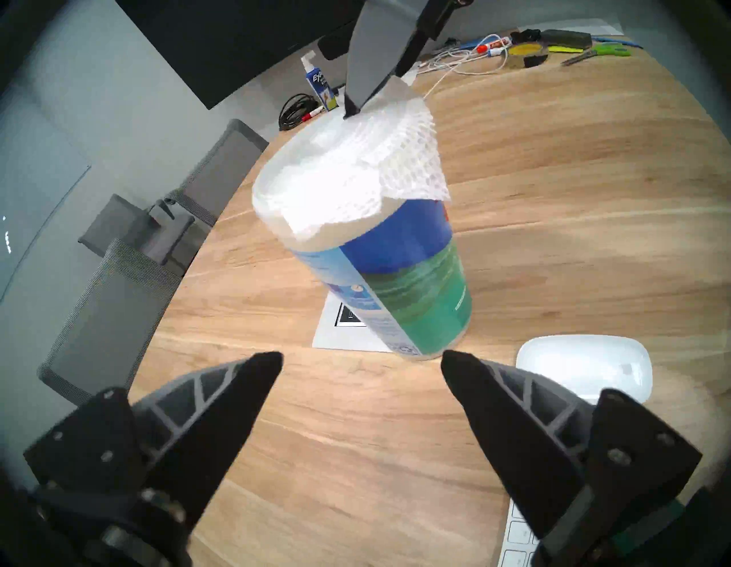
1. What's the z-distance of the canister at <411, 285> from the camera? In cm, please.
Approx. 18.1 cm.
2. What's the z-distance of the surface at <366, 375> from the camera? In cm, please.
Approx. 30.1 cm.
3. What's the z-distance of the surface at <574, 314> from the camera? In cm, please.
Approx. 23.7 cm.
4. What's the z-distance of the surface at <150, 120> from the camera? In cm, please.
Approx. 122.9 cm.
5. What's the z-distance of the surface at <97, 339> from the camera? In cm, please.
Approx. 61.3 cm.
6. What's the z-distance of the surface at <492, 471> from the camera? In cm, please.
Approx. 20.1 cm.
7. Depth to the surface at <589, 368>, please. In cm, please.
Approx. 19.4 cm.
